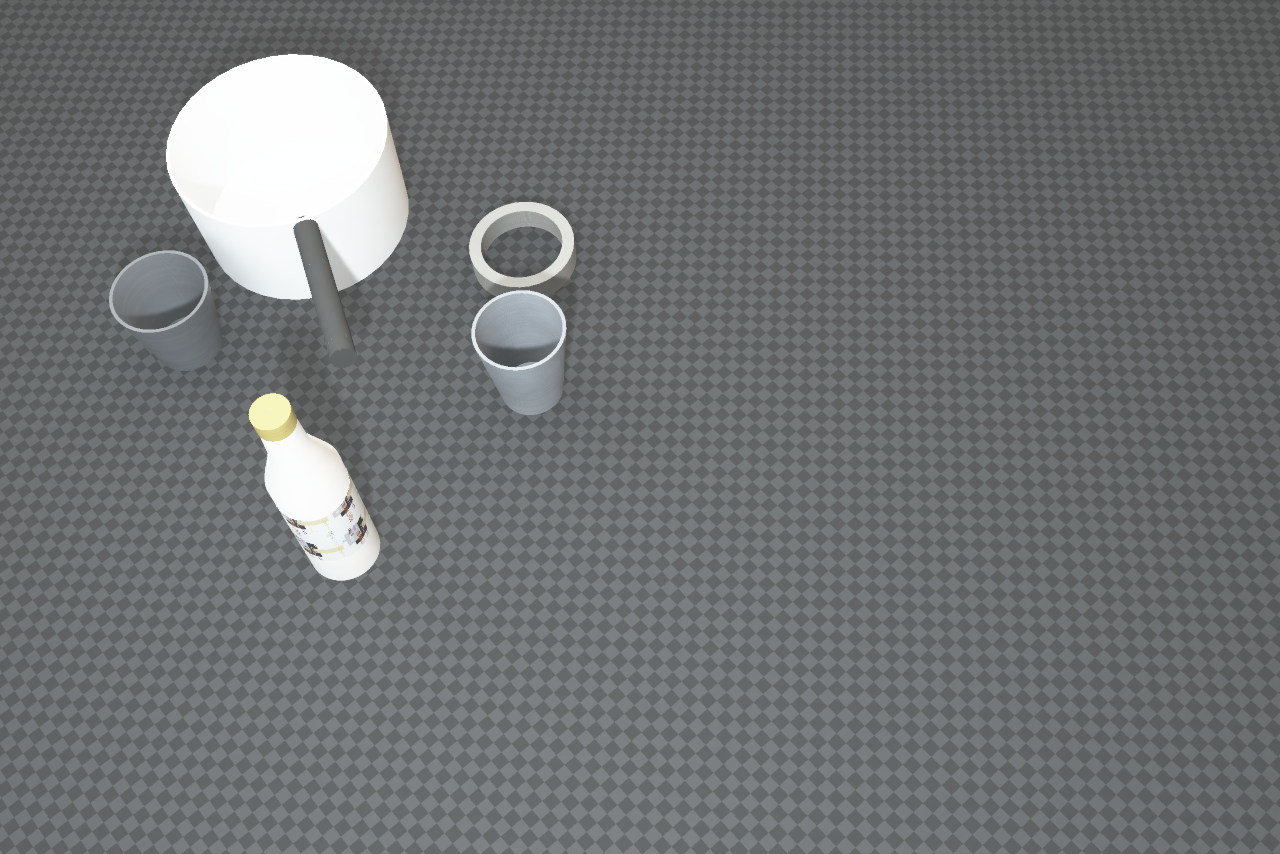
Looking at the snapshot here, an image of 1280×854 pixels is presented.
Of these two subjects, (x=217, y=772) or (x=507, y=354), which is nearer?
(x=217, y=772)

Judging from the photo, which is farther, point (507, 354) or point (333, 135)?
point (333, 135)

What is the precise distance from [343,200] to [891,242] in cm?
50.1

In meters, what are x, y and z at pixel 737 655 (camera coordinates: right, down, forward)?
(0.078, 0.183, 1.167)

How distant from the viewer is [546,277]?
4.361ft

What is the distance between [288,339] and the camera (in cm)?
134.0

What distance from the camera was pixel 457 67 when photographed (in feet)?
4.900

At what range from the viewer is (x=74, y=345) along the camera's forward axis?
1350 mm

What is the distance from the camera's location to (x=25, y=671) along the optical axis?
3.917 feet

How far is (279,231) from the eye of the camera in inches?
49.91

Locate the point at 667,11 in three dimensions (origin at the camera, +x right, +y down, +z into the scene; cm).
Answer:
(2.9, -43.2, 151.6)

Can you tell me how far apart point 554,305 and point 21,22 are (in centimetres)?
75.3

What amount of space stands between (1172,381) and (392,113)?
790 mm

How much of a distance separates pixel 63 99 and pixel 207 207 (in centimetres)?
24.2

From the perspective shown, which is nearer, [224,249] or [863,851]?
[863,851]

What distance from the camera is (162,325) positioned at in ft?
4.410

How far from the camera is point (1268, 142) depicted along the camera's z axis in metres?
1.390
